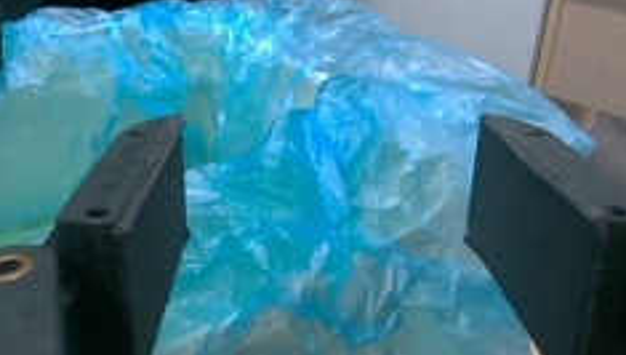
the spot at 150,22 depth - 23 cm
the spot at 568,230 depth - 8 cm
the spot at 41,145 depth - 20 cm
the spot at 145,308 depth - 8 cm
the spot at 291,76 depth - 19 cm
